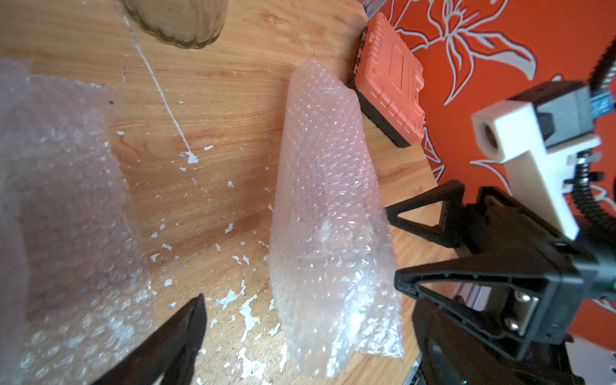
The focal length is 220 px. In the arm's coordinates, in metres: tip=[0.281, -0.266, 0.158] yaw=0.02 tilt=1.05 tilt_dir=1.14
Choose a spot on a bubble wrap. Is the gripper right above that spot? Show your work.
Bubble wrap: at (332, 258)
Spot straight below the gripper: (221, 300)
Gap right in the image ≈ 0.043 m
Gap up in the image ≈ 0.026 m
Image right, in the arm's axes = (cos(yaw), sin(yaw)) = (cos(0.02), sin(0.02)) = (1.000, 0.020)
Image up, in the arm's axes = (-sin(yaw), cos(yaw)) = (-0.020, 1.000)
Move = gap right * image right + gap up * image up = 0.043 * (1.000, 0.020) + 0.026 * (-0.020, 1.000) = (0.042, 0.027) m
New position = tip + move = (0.281, -0.266) + (0.042, 0.027) = (0.323, -0.239) m
Length of the move = sqrt(0.042^2 + 0.027^2) = 0.050 m
Lined up (within 0.02 m)? 0.050 >= 0.02, so no
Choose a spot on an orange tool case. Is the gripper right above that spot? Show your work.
Orange tool case: at (386, 82)
Spot straight below the gripper: (221, 300)
Gap right in the image ≈ 0.230 m
Gap up in the image ≈ 0.345 m
Image right, in the arm's axes = (cos(yaw), sin(yaw)) = (cos(0.02), sin(0.02)) = (1.000, 0.020)
Image up, in the arm's axes = (-sin(yaw), cos(yaw)) = (-0.020, 1.000)
Move = gap right * image right + gap up * image up = 0.230 * (1.000, 0.020) + 0.345 * (-0.020, 1.000) = (0.223, 0.350) m
New position = tip + move = (0.281, -0.266) + (0.223, 0.350) = (0.504, 0.084) m
Length of the move = sqrt(0.223^2 + 0.350^2) = 0.415 m
Lined up (within 0.02 m)? 0.415 >= 0.02, so no
